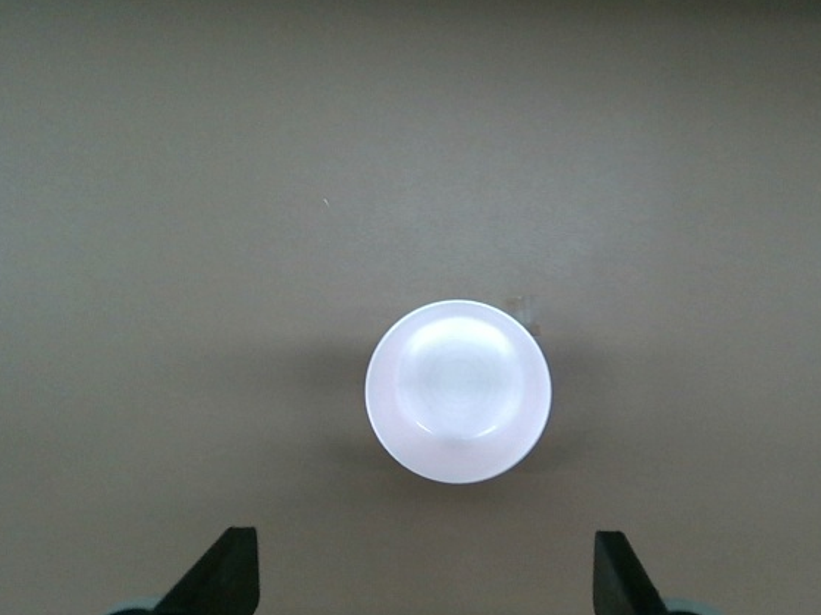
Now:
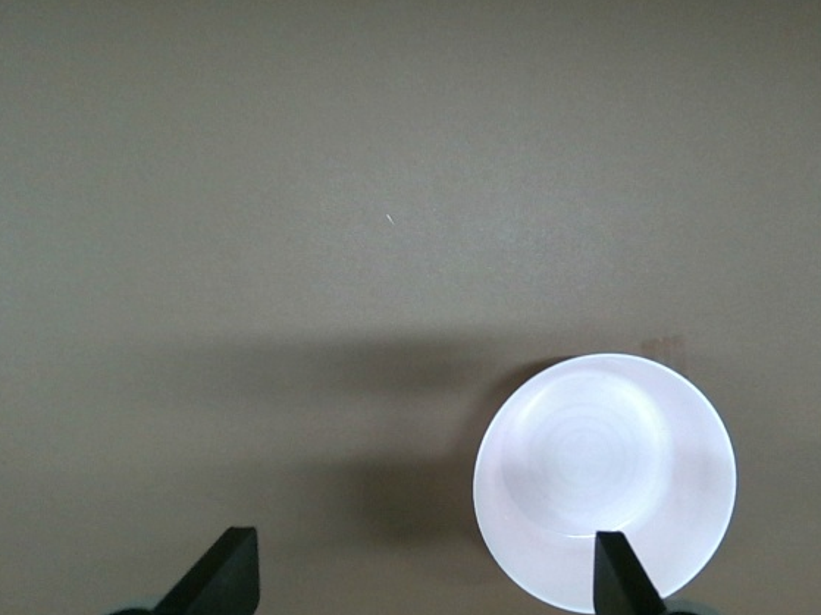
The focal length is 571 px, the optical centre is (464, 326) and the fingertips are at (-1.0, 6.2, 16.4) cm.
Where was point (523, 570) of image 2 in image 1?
[415, 461]
